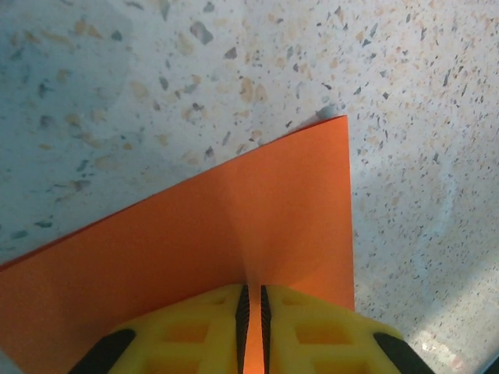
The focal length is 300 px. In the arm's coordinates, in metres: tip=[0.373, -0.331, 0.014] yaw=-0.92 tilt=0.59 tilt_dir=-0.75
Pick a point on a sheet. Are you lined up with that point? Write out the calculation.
Sheet: pixel (234, 226)
Spot straight below the gripper: (252, 296)
Error right in the picture ≈ -0.005 m
Error up in the picture ≈ 0.026 m
Picture right, in the arm's axes = (cos(yaw), sin(yaw)) = (cos(-0.92), sin(-0.92)) = (0.606, -0.796)
Picture up, in the arm's axes = (-sin(yaw), cos(yaw)) = (0.796, 0.606)
Move = error right × picture right + error up × picture up = -0.005 × (0.606, -0.796) + 0.026 × (0.796, 0.606) = (0.018, 0.020) m
Target = tip + move = (0.373, -0.331) + (0.018, 0.020) = (0.391, -0.311) m
Length of the move = √(0.018² + 0.020²) = 0.027 m
Lined up (within 0.02 m)? 0.027 ≥ 0.02, so no
